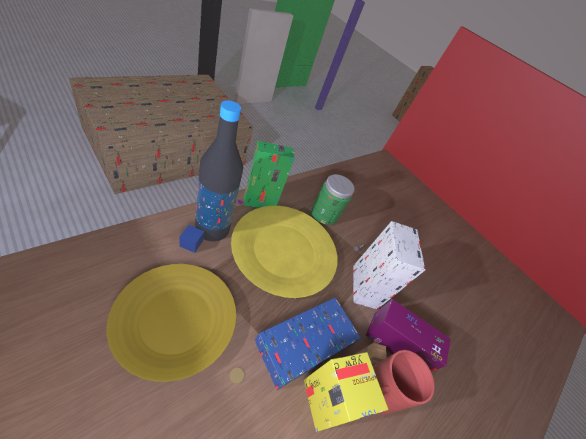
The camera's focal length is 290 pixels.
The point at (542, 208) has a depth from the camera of eighty-one centimetres.
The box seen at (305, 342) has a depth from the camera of fifty-two centimetres.
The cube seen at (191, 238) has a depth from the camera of fifty-nine centimetres.
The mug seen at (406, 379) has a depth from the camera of fifty-three centimetres.
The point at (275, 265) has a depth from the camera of sixty-four centimetres.
